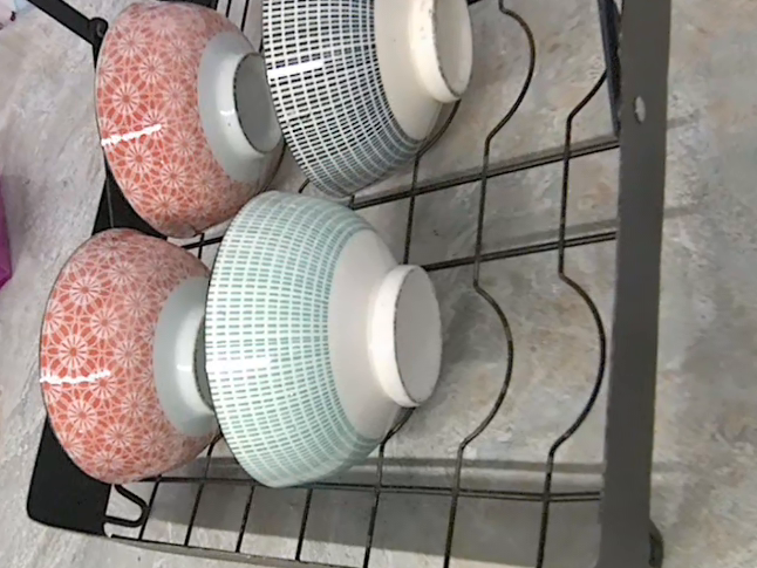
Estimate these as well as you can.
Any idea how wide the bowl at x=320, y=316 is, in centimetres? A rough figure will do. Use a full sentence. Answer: The width of the bowl at x=320, y=316 is 9 cm.
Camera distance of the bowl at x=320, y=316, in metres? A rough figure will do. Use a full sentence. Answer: Relative to the camera, the bowl at x=320, y=316 sits at a depth of 0.28 m.
